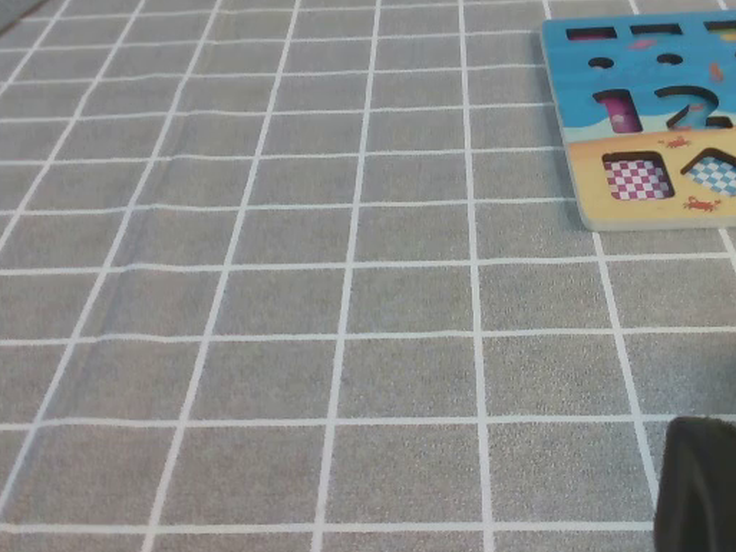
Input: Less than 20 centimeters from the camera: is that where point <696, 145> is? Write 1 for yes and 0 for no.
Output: 0
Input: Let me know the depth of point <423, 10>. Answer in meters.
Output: Roughly 0.496 meters
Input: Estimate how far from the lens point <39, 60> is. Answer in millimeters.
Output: Roughly 486 millimeters
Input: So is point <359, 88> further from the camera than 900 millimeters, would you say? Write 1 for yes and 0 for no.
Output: 0
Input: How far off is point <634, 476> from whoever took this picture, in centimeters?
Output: Roughly 24.7 centimeters
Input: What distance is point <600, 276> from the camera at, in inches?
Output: Roughly 12.3 inches
